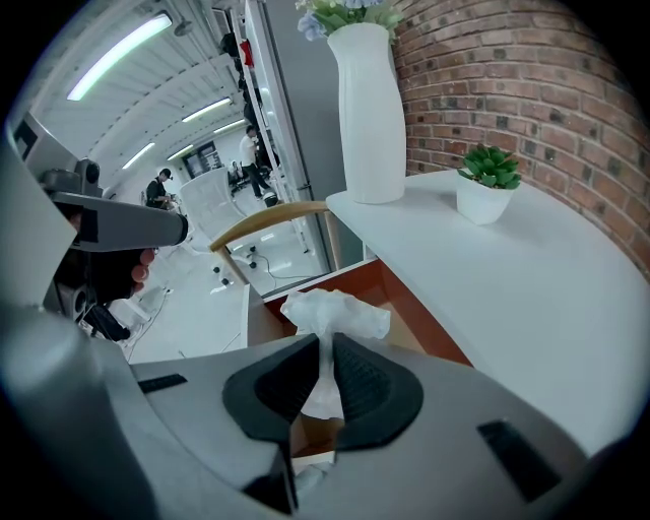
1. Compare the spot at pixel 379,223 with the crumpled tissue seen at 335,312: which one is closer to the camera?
The crumpled tissue seen at 335,312.
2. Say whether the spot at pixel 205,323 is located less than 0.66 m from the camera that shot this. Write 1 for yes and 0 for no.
0
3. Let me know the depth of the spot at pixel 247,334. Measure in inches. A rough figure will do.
8 in.
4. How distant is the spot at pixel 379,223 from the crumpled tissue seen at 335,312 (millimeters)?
111 mm.
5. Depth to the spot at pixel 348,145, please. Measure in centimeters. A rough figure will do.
17 cm.
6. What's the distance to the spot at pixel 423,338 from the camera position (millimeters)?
250 mm.
